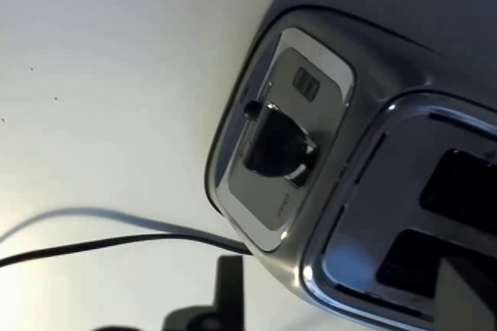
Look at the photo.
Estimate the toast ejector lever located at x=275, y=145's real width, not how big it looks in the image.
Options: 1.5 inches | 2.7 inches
1.5 inches
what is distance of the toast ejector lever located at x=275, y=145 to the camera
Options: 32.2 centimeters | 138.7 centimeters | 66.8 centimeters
32.2 centimeters
